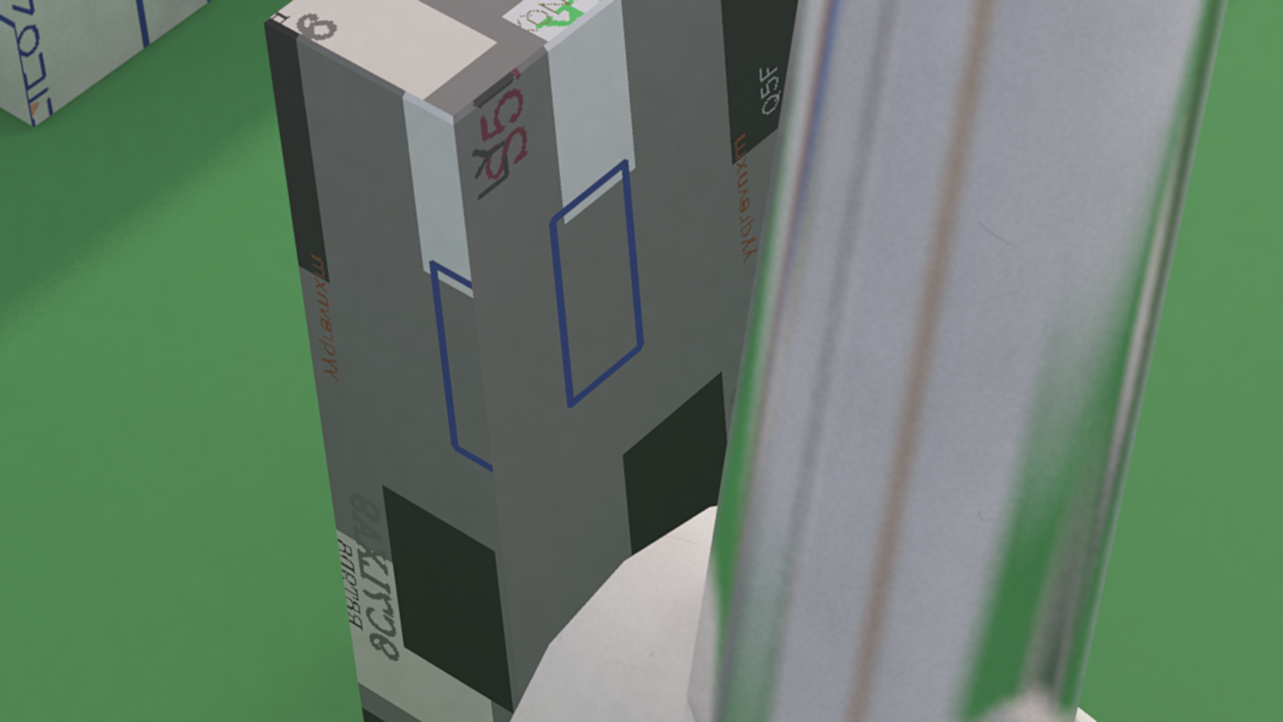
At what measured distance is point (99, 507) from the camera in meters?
1.011

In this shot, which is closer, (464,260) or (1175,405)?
(464,260)

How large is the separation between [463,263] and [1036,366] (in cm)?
14.7

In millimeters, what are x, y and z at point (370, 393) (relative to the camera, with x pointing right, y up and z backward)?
(-43, -5, -877)

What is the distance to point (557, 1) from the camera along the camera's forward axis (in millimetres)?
833

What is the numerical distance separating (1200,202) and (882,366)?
348 mm

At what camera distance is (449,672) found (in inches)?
35.88

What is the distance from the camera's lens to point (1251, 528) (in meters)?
0.989

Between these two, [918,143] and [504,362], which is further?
[504,362]

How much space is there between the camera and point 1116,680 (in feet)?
3.163

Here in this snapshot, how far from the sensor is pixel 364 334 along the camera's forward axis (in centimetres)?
86.8

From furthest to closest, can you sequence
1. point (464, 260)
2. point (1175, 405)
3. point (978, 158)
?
point (1175, 405)
point (464, 260)
point (978, 158)

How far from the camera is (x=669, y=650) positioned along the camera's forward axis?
0.776m

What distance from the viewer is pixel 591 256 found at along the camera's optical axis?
860 millimetres

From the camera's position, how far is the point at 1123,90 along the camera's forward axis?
0.690 metres

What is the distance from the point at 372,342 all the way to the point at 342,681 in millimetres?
124

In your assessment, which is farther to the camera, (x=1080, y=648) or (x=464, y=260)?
(x=464, y=260)

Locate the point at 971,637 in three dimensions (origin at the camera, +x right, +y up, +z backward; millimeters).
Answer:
(44, -37, -736)

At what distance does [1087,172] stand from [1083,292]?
19mm

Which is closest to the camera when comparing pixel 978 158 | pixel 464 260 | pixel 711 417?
pixel 978 158

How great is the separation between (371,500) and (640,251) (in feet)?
0.211

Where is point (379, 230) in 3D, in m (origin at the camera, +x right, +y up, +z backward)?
(-0.040, 0.020, -0.847)

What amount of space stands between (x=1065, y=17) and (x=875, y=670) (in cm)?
10.3
